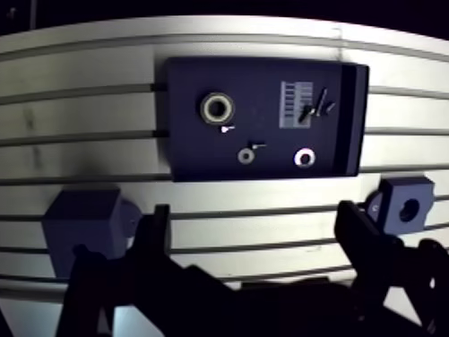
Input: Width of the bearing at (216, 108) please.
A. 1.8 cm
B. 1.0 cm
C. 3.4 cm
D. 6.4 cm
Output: C. 3.4 cm
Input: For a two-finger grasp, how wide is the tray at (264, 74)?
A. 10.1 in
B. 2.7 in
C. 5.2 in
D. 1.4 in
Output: C. 5.2 in
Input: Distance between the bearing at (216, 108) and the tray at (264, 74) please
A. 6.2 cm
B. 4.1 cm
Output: A. 6.2 cm
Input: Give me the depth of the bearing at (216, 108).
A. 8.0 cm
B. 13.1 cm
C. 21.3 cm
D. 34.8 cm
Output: D. 34.8 cm
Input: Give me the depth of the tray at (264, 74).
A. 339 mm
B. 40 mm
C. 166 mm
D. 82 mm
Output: A. 339 mm
